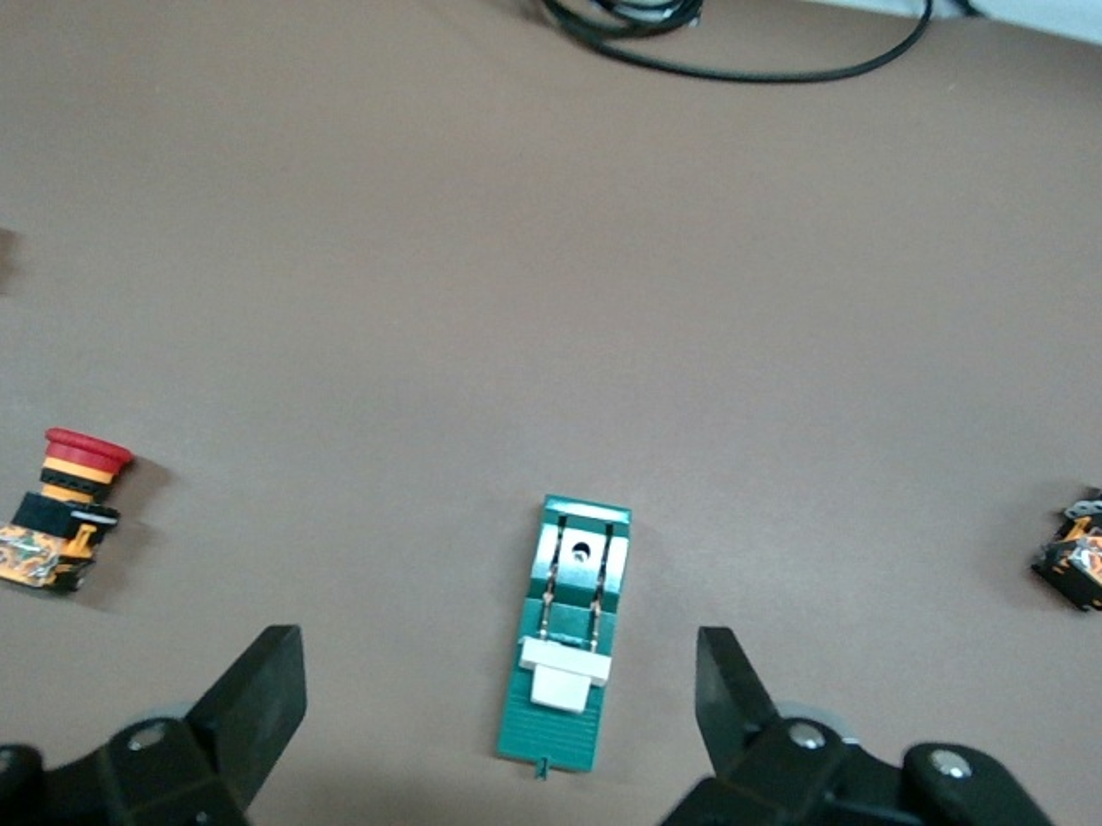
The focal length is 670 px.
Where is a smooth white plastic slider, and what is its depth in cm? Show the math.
Position in the image: (563, 671)
Opposite edges: (554, 706), (568, 648)
Size in pixels = sqrt((568 - 554)^2 + (706 - 648)^2) = 60 px
Actual size ≈ 2.4 cm
Depth = focal length * actual size / size in pixels = 670 * 2.4 / 60 = 26.8 cm
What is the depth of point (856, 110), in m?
0.438
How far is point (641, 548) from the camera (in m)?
0.342
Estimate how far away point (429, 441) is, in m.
0.359
